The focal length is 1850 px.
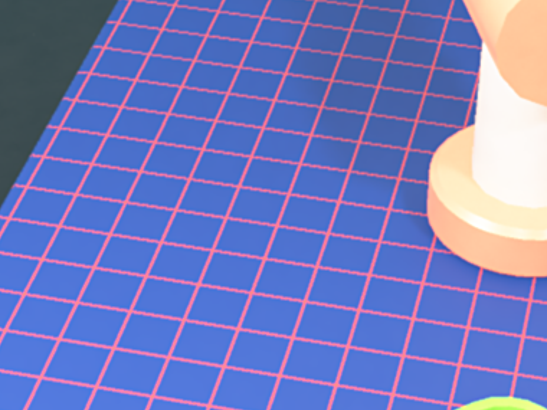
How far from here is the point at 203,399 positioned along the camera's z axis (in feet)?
3.217

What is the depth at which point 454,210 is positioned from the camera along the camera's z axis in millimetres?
1055

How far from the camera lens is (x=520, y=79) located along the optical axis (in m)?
0.975

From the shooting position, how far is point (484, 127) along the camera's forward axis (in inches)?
41.06

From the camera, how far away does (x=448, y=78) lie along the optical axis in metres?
1.214

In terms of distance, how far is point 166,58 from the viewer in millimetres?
1230

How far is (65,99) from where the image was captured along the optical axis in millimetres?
1192

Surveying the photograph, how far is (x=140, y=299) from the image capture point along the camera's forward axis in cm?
104.2

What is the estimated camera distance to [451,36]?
49.32 inches
